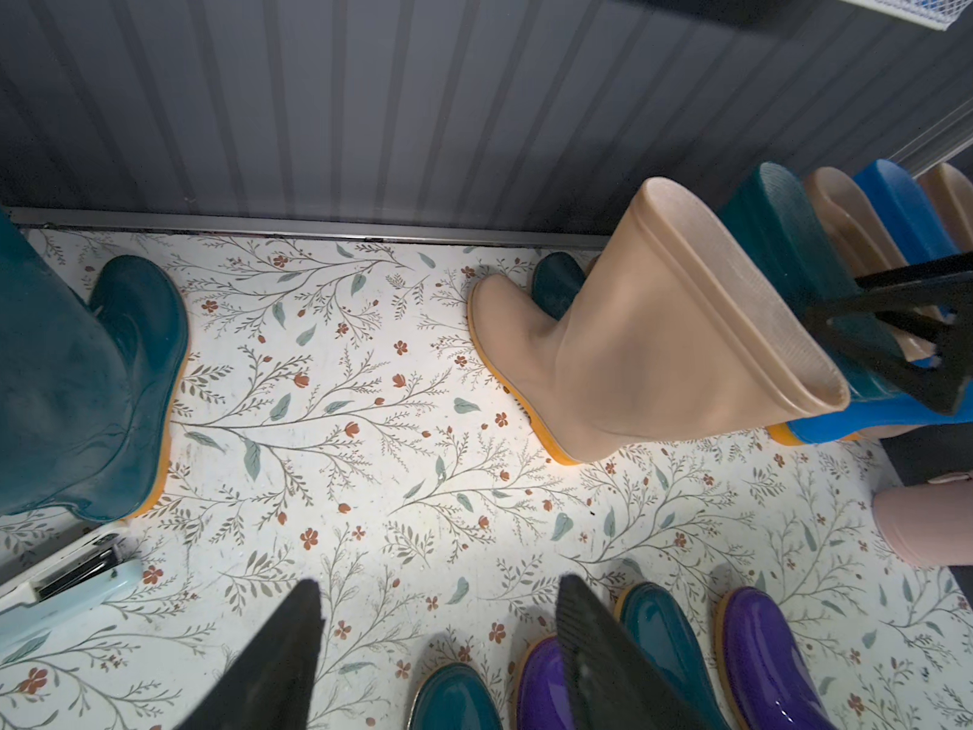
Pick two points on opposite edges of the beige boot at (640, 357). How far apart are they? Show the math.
Real size ~ 25.2 cm
Opposite edges: (532, 423), (767, 281)
Size in the image = sqrt((767 - 532)**2 + (423 - 281)**2) = 275 px
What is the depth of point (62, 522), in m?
0.341
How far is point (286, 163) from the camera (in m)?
0.467
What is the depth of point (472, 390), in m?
0.481
